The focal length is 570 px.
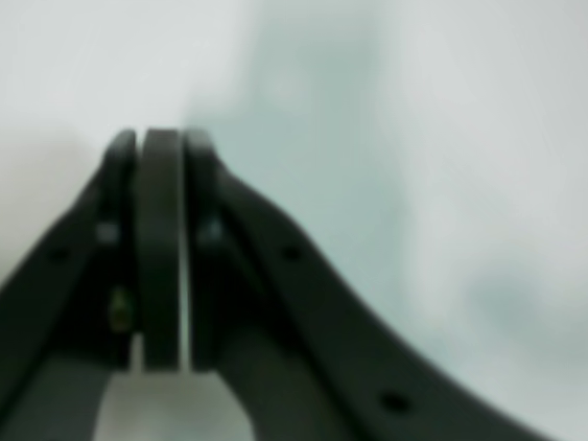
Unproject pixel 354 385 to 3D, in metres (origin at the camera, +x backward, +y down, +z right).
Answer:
(-0.063, 0.017, 0.006)

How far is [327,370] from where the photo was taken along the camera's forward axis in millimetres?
65

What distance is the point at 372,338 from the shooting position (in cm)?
7.1

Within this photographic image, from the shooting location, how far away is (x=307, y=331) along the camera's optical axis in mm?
70

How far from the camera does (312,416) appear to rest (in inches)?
2.67

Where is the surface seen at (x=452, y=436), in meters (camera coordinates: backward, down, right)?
(-0.059, 0.020, 0.014)

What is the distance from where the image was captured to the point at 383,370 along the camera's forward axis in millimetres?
66

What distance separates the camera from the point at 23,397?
57 millimetres

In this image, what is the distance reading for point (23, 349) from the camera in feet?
0.201

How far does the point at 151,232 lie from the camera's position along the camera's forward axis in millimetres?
87

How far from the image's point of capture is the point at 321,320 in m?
0.072
